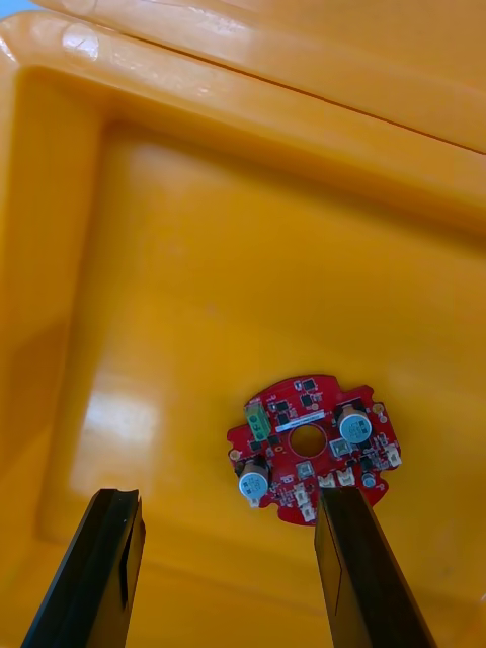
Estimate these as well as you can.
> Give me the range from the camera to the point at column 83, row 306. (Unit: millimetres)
The distance from the camera to the point at column 83, row 306 is 211mm.
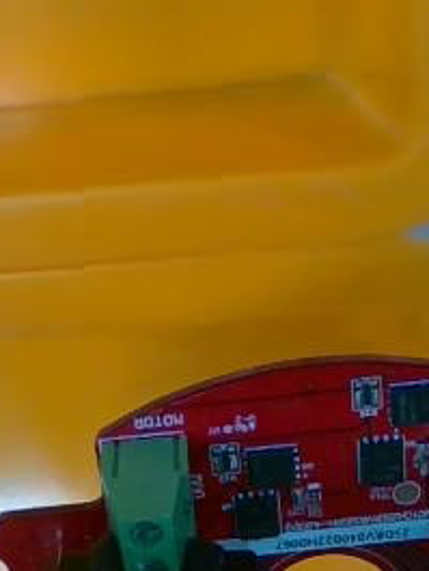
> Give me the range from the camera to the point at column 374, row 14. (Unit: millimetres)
The distance from the camera to the point at column 374, row 14 is 184mm.
